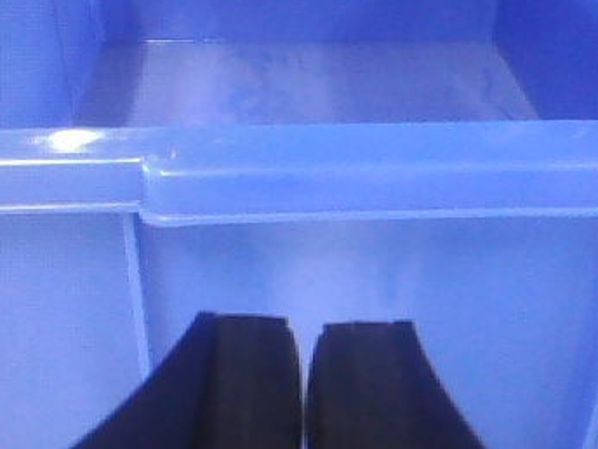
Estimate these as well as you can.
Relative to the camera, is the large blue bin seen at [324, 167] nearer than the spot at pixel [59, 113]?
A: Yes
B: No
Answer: A
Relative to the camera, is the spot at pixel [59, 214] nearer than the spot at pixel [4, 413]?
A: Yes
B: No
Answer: A
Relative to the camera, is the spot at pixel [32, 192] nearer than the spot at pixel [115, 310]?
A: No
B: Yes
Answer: B
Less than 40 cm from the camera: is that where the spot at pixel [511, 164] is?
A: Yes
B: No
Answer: A
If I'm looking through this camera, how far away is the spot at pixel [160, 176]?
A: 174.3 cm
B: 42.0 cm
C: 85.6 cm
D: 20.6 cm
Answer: D
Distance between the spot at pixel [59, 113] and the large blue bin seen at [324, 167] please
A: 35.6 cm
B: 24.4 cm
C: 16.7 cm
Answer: A
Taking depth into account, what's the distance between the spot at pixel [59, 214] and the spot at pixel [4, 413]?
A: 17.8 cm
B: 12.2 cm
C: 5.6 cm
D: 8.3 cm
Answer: D
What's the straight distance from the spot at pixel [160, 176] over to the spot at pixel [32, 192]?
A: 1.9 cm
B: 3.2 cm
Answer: B
